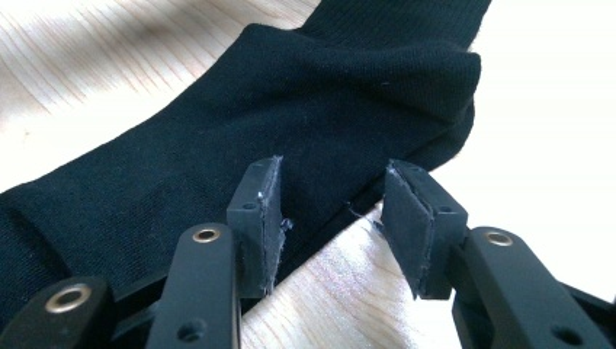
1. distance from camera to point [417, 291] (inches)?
2.8in
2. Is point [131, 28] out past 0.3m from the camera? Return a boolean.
False
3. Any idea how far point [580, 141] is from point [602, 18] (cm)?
8.9cm
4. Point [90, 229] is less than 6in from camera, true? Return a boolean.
True
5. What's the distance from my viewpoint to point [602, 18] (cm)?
16.2cm
